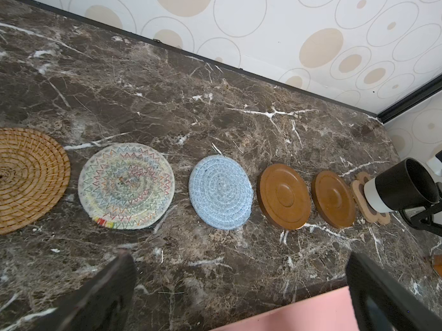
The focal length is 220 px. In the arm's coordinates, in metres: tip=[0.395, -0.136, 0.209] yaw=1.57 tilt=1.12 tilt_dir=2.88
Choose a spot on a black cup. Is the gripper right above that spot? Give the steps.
Black cup: at (400, 185)
Spot straight below the gripper: (154, 288)
Error right in the image: about 0.401 m
Error up in the image: about 0.156 m
Image right, in the arm's axes = (cos(yaw), sin(yaw)) = (cos(1.57), sin(1.57)) = (0.001, 1.000)
Image up, in the arm's axes = (-sin(yaw), cos(yaw)) = (-1.000, 0.001)
Move = error right * image right + error up * image up = 0.401 * (0.001, 1.000) + 0.156 * (-1.000, 0.001) = (-0.156, 0.401) m
Target = tip + move = (0.395, -0.136) + (-0.156, 0.401) = (0.239, 0.265) m
Distance to move = sqrt((-0.156)^2 + 0.401^2) = 0.430 m
Lined up (within 0.02 m)? 0.430 >= 0.02, so no
